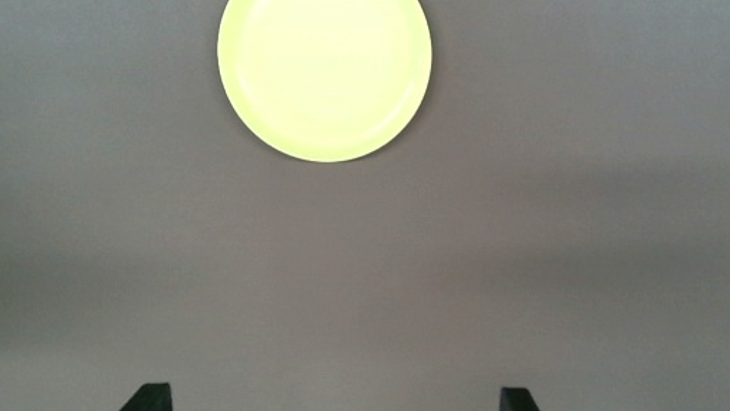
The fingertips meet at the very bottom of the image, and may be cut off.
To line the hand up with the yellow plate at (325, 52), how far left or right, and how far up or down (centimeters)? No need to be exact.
left by 3 centimeters / up by 15 centimeters
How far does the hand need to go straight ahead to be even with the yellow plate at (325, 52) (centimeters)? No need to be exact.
35 centimeters
